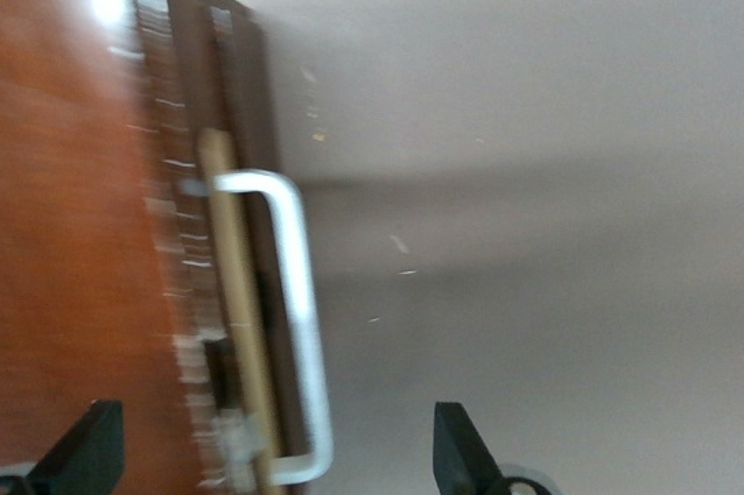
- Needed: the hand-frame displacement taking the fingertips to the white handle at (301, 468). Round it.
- 0 cm right / 7 cm down / 9 cm forward
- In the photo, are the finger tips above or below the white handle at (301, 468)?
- above
